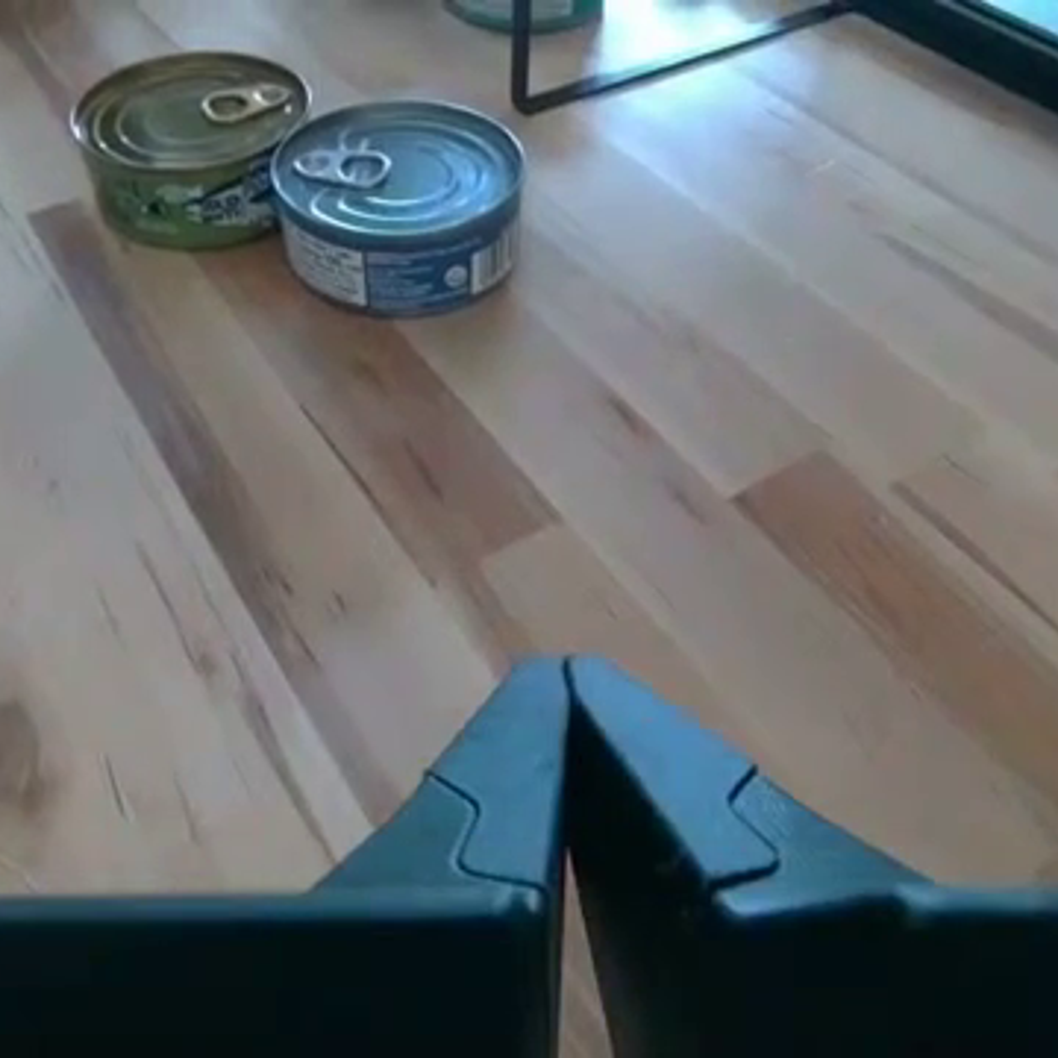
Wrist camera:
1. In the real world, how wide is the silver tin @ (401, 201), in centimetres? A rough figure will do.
8 centimetres
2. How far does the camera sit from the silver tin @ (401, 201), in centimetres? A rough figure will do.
32 centimetres
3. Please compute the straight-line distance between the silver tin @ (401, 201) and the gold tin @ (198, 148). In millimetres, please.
78 millimetres
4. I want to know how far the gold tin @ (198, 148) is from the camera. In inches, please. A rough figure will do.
13 inches
